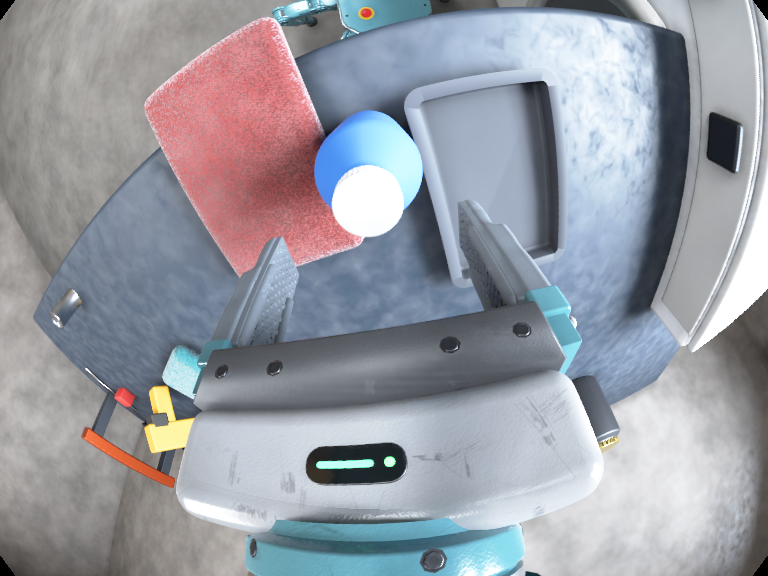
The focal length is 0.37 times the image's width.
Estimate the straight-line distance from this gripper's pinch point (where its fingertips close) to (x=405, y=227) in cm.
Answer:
27.0

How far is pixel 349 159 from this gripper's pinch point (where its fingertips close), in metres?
0.07

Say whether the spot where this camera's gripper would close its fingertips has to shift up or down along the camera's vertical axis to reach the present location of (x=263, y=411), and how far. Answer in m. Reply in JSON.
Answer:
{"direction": "down", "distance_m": 0.055}

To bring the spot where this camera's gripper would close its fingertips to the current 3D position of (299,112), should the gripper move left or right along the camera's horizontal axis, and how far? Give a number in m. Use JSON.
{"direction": "left", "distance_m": 0.089}

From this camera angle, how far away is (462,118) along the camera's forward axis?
307 millimetres

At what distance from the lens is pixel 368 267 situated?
1.487ft

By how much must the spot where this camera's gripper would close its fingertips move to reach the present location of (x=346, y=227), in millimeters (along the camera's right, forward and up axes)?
(-16, 16, 10)

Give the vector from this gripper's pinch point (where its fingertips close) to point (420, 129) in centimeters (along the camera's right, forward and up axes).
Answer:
(4.9, 14.3, 16.0)

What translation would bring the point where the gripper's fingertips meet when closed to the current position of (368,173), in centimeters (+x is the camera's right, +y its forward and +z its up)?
(-0.2, -0.4, 3.7)

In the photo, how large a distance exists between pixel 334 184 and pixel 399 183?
0.150 ft

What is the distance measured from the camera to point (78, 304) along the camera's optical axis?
0.45m

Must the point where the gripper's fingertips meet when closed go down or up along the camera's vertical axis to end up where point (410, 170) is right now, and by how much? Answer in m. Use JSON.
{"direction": "up", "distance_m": 0.060}

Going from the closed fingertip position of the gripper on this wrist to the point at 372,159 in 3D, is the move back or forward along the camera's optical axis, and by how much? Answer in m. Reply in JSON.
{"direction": "forward", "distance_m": 0.023}

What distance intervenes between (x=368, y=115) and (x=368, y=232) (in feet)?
0.44

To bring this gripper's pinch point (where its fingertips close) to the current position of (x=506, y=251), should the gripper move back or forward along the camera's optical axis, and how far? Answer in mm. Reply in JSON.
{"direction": "back", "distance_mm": 53}

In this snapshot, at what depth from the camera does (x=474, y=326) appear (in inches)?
2.53

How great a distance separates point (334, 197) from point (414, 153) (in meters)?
0.09

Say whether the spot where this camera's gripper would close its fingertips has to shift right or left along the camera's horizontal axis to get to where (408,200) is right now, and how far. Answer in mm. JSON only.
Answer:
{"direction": "right", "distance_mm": 26}

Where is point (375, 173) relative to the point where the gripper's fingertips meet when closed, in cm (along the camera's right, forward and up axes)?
(0.2, -0.4, 3.7)

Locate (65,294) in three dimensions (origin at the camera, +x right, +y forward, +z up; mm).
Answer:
(-873, 413, -18)
